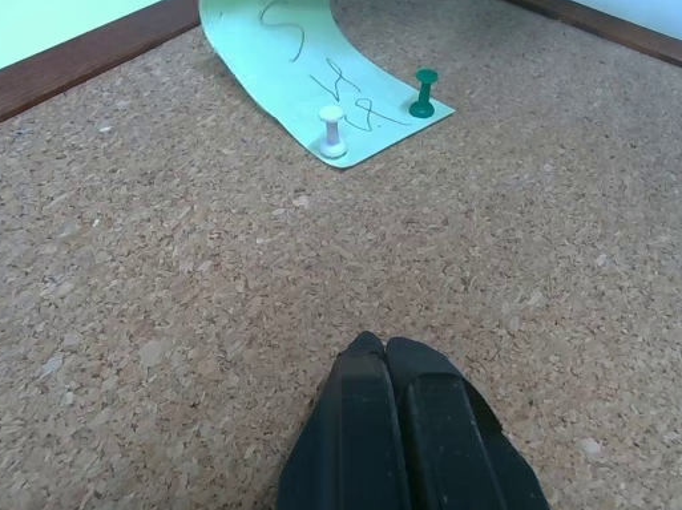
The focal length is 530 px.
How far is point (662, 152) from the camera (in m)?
0.164
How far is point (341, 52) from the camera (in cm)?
17.7
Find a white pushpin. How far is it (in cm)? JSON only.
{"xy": [333, 128], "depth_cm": 13.9}
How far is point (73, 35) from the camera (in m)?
0.164
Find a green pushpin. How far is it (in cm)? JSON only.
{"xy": [424, 92], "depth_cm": 15.6}
